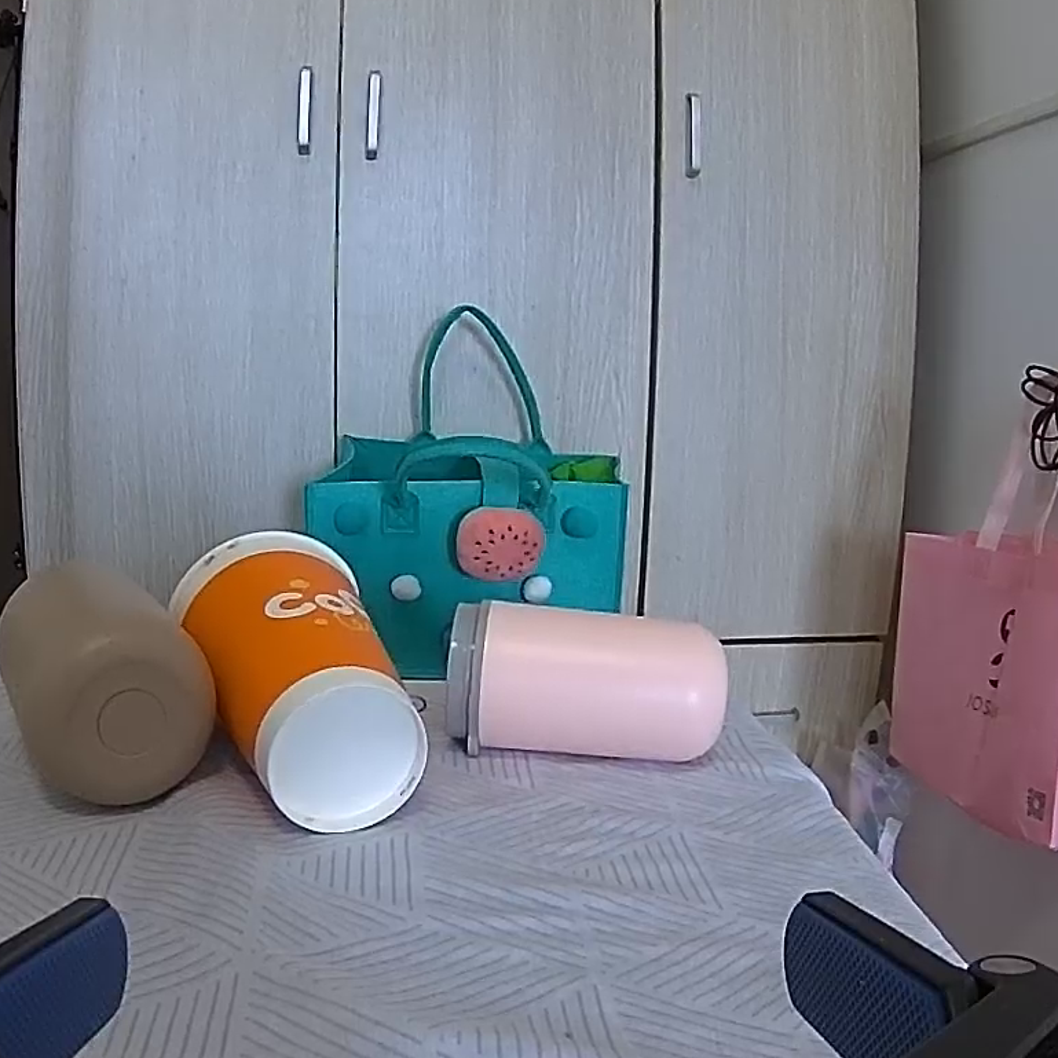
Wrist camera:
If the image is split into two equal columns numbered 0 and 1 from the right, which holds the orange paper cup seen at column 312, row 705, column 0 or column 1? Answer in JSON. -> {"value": "column 1"}
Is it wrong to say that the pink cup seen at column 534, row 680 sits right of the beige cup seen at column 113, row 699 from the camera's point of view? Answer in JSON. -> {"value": "no"}
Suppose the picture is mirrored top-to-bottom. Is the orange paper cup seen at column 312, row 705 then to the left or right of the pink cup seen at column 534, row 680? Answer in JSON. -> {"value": "left"}
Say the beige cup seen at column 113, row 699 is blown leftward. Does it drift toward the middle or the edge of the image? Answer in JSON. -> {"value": "the edge"}
